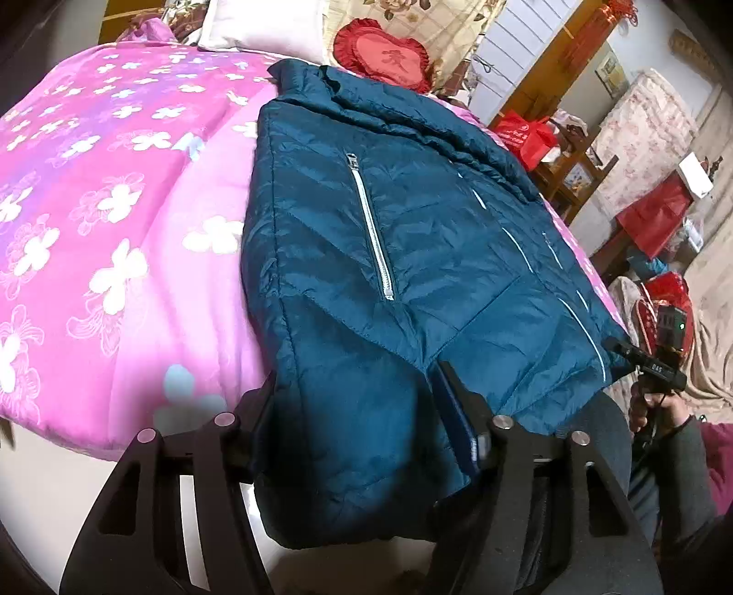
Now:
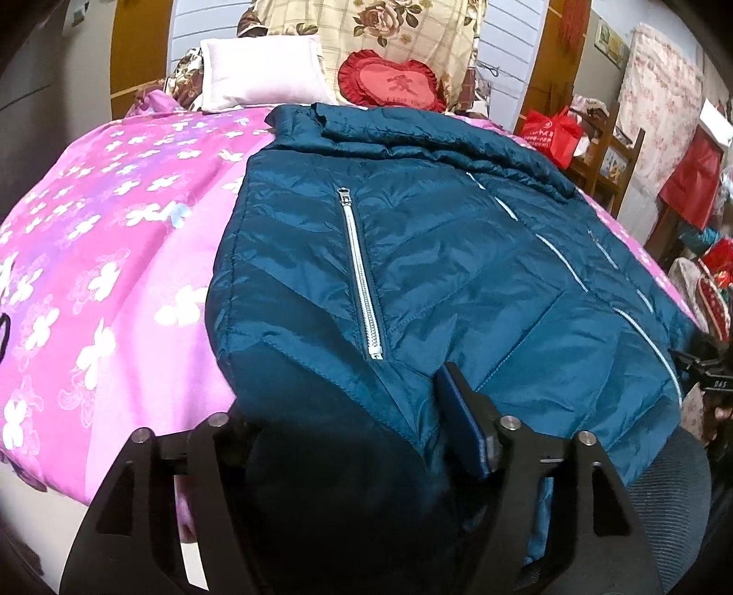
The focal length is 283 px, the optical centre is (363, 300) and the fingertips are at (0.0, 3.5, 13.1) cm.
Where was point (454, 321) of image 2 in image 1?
[444, 280]
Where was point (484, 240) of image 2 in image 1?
[465, 223]
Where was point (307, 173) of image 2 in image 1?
[320, 133]
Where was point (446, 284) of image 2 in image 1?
[438, 252]
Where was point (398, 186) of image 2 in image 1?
[397, 162]
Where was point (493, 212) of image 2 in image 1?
[471, 201]
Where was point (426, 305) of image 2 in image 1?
[423, 265]
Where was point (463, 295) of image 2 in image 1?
[450, 263]
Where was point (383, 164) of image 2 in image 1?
[382, 138]
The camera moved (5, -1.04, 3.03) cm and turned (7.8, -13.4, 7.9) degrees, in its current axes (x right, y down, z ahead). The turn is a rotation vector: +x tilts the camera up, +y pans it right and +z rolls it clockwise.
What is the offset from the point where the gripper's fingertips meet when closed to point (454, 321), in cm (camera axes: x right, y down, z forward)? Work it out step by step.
In image 1: (444, 280)
Lens distortion: small
Without the rotation = (444, 280) rotated by (-7.8, 13.4, -7.9) degrees = (520, 302)
Disparity in x = 520 − 454 = 66 px
Pixels from centre = 520 − 363 = 157 px
Depth = (focal length × move right − pixels from centre × move ahead) / disparity = (283 × 5 − 157 × 3.03) / 66 = (1415 − 475.71) / 66 = 939.29 / 66 = 14.2 cm
Right of the camera ≈ 4.8 cm
Down from the camera ≈ 1.1 cm
Offset = (right, down, depth) − fingertips = (4.8, 1.1, 14.2) − (0.0, 3.5, 13.1) = (4.8, -2.4, 1.1) cm
Between the fingers? no
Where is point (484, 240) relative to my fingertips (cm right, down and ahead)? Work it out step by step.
In image 1: (465, 223)
Lens distortion: small
Without the rotation = (465, 223) rotated by (-7.8, 13.4, -7.9) degrees = (533, 238)
Disparity in x = 533 − 484 = 49 px
Pixels from centre = 533 − 363 = 170 px
Depth = (focal length × move right − pixels from centre × move ahead) / disparity = (283 × 5 − 170 × 3.03) / 49 = (1415 − 515.1) / 49 = 899.9 / 49 = 18.4 cm
Right of the camera ≈ 8.6 cm
Down from the camera ≈ -4.3 cm
Offset = (right, down, depth) − fingertips = (8.6, -4.3, 18.4) − (0.0, 3.5, 13.1) = (8.6, -7.8, 5.3) cm
Between the fingers? no
